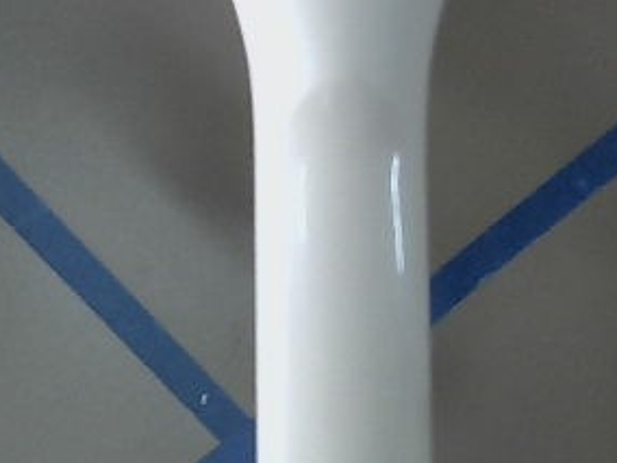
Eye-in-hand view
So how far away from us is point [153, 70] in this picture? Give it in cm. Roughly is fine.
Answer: 22 cm.
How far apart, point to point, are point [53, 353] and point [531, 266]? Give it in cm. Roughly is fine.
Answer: 12 cm.
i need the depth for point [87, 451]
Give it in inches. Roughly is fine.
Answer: 10 in.
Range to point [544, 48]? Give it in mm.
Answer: 226 mm.
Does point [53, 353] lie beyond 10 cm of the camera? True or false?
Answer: True.
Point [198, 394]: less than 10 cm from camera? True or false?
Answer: False.
